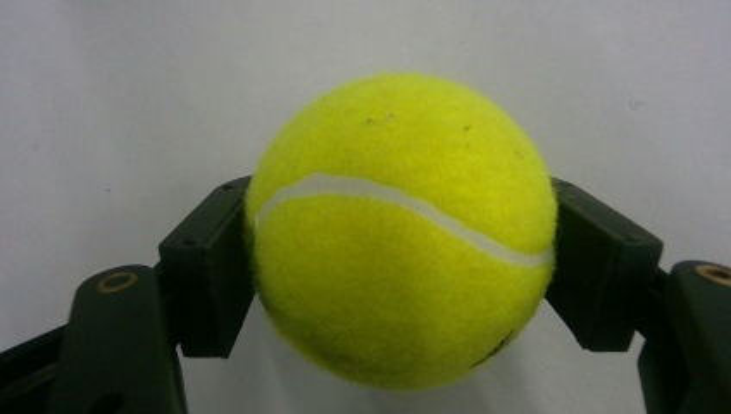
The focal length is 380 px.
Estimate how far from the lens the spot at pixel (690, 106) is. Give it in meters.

0.135

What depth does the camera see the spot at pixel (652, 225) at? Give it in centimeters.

12.5

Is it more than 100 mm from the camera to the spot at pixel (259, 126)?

Yes

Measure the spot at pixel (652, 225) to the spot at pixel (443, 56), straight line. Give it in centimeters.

9.2

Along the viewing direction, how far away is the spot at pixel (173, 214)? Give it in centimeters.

12.0

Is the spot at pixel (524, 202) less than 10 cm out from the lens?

Yes

